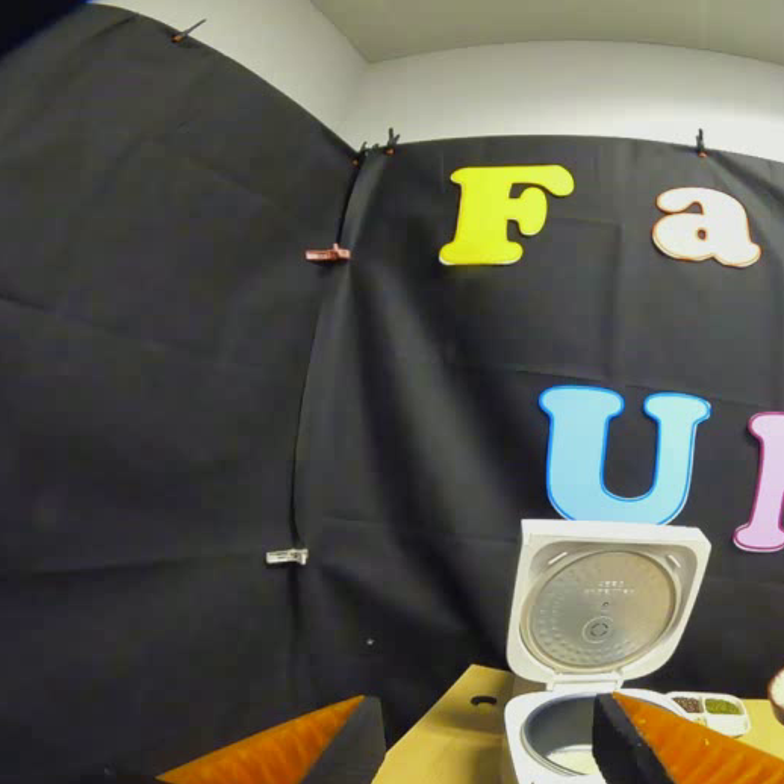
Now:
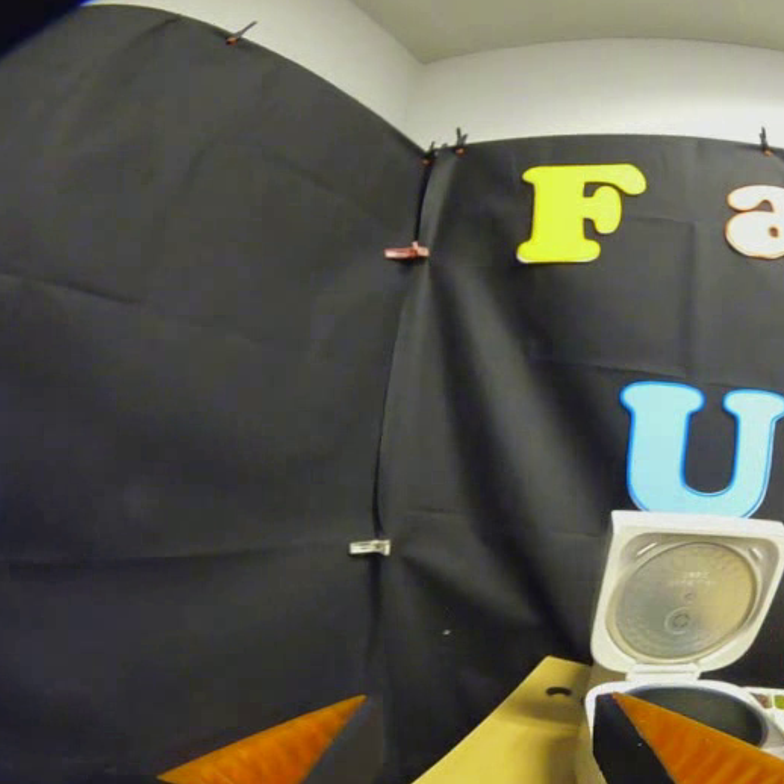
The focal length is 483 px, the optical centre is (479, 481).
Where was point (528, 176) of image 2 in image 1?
[456, 177]
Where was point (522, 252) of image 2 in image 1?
[445, 254]
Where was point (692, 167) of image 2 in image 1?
[623, 168]
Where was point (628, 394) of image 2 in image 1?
[548, 398]
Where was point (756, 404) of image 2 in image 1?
[677, 408]
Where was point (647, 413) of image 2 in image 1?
[566, 418]
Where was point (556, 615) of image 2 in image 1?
[479, 623]
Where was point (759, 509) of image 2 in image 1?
[680, 513]
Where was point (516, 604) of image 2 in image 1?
[438, 612]
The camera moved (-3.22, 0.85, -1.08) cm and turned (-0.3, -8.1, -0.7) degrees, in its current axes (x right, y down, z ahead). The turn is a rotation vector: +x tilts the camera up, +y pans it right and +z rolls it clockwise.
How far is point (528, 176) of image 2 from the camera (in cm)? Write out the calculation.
Match in image 1: (456, 177)
Lens distortion: too large to triangulate
Depth by eye: about 99.4 cm
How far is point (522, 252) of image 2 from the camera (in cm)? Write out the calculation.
Match in image 1: (445, 254)
Lens distortion: too large to triangulate
Depth by eye: about 101.2 cm
